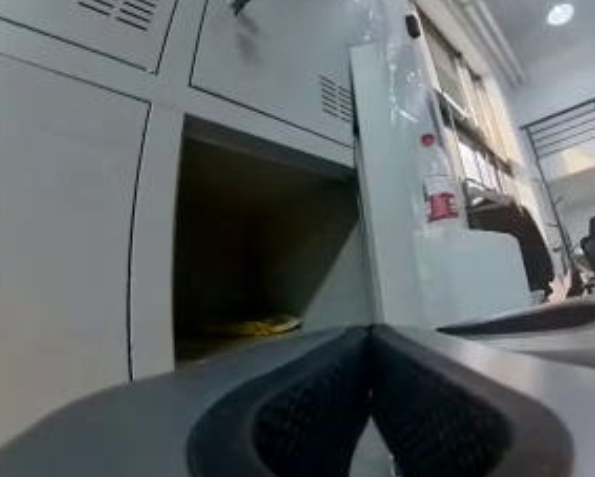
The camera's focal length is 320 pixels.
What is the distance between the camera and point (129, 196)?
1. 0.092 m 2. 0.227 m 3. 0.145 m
2
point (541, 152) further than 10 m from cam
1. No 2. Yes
1
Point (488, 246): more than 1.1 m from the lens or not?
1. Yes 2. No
2
